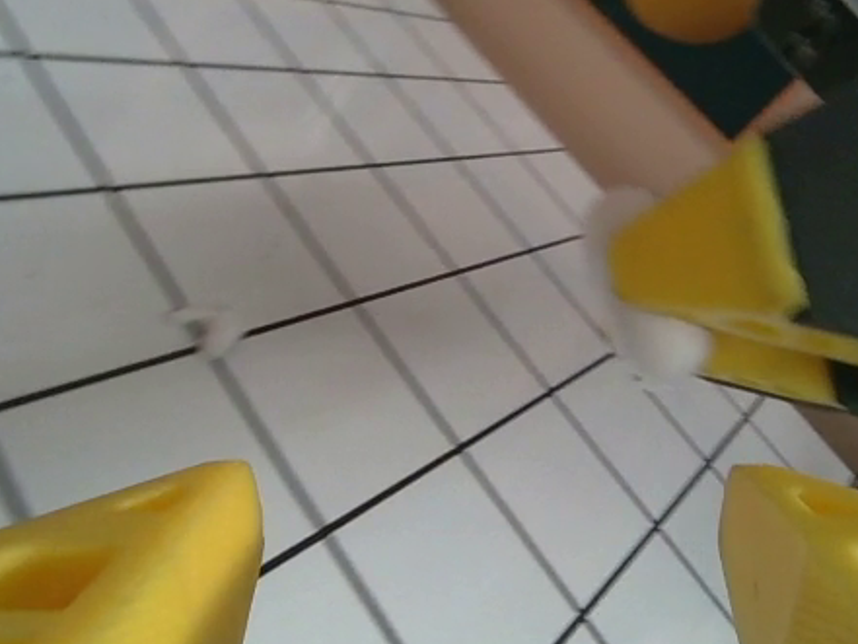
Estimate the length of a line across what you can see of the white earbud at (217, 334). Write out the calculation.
True size: about 2.6 cm
Opposite edges: (194, 308), (230, 349)
Size in pixels = sqrt((230 - 194)^2 + (349 - 308)^2) = 55 px
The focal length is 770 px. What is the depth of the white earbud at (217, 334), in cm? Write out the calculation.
Distance from the camera = focal length * true size / size in pixels = 770 * 2.6 / 55 = 36.4 cm
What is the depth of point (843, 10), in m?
0.197
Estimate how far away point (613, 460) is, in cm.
47.7
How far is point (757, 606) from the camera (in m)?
0.081
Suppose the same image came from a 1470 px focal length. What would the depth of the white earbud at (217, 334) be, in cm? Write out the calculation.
Distance from the camera = focal length * true size / size in pixels = 1470 * 2.6 / 55 = 69.5 cm
